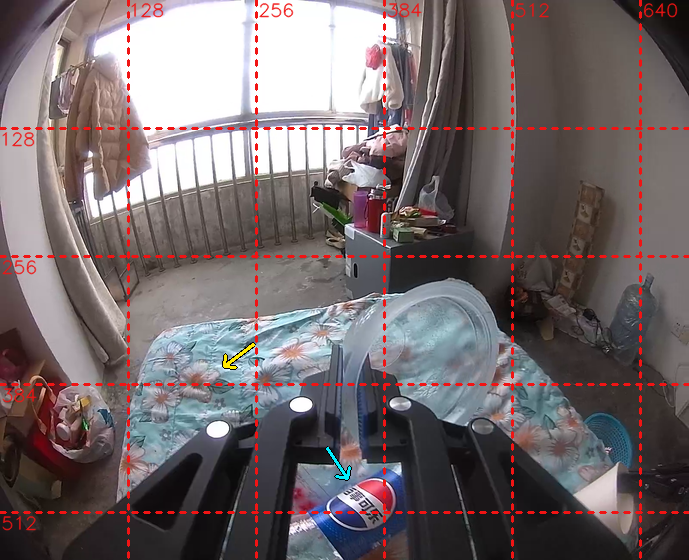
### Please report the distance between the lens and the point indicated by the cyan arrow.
about 218 mm

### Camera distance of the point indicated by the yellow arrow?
about 342 mm

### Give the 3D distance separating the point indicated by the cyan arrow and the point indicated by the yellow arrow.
about 229 mm

